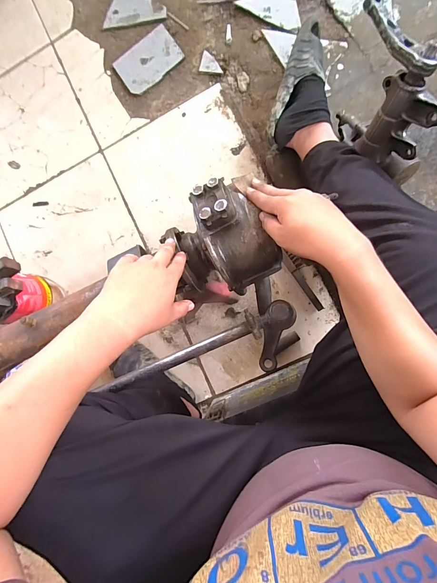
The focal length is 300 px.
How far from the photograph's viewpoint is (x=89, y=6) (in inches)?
33.18

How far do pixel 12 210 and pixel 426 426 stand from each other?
3.653 ft

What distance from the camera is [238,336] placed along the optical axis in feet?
1.575

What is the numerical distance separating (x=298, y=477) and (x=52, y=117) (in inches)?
42.51

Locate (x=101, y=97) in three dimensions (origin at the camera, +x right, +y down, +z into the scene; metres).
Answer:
(-0.339, -0.563, 0.860)

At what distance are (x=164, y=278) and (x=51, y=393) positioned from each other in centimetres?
18.0

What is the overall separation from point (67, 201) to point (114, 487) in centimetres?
79.7

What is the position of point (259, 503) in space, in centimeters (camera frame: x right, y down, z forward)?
(4.8, 24.7, 34.6)

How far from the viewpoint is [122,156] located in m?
0.861

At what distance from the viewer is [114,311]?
1.076 ft

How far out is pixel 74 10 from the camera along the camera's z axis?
33.39 inches

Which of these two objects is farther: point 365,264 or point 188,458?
point 188,458

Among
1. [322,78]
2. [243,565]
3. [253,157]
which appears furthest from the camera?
[253,157]

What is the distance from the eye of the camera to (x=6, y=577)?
0.243 m

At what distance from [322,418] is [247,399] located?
219 mm

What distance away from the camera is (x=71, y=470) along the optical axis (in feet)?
1.114

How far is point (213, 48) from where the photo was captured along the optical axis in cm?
81.7

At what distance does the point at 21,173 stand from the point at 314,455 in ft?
3.447

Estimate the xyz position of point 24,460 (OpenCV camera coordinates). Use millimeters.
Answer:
(-181, 157, 276)

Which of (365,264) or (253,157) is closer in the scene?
(365,264)

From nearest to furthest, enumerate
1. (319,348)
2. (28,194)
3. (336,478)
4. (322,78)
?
(336,478)
(319,348)
(322,78)
(28,194)

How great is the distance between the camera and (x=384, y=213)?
1.758 ft

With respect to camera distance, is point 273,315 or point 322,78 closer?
point 273,315
